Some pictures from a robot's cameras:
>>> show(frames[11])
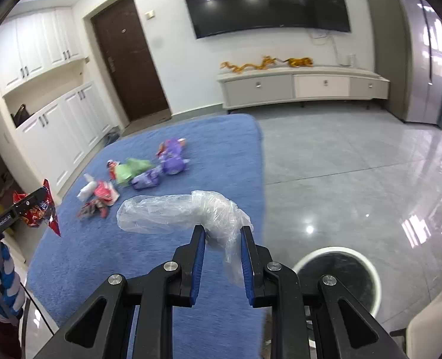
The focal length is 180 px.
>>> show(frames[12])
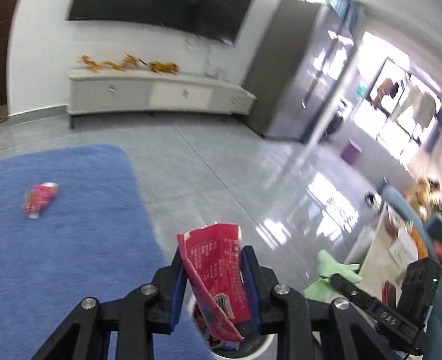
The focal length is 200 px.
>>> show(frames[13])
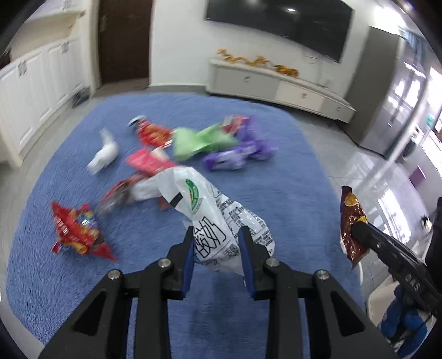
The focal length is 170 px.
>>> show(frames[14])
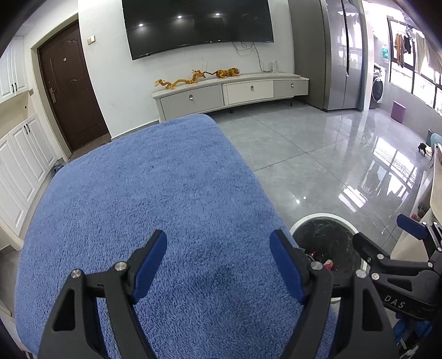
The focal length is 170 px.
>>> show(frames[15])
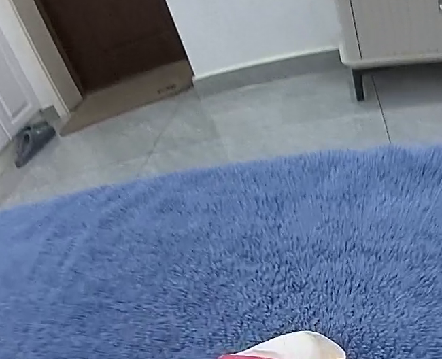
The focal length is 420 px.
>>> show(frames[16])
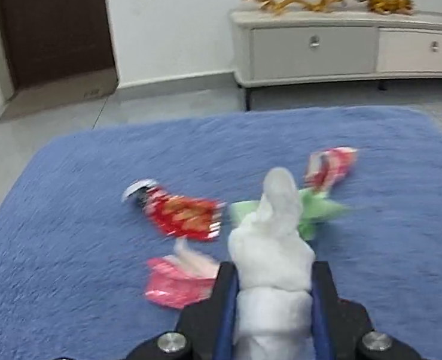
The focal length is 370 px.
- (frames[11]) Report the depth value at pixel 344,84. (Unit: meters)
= 1.248
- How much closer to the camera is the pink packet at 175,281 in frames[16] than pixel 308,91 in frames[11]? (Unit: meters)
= 1.098
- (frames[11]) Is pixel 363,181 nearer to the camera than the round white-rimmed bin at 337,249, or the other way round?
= round white-rimmed bin at 337,249
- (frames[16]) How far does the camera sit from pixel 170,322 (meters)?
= 0.260
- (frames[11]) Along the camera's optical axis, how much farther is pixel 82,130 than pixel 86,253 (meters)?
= 1.475
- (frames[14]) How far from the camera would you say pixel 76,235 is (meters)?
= 0.204
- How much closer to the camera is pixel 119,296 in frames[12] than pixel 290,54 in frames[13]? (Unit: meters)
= 1.039
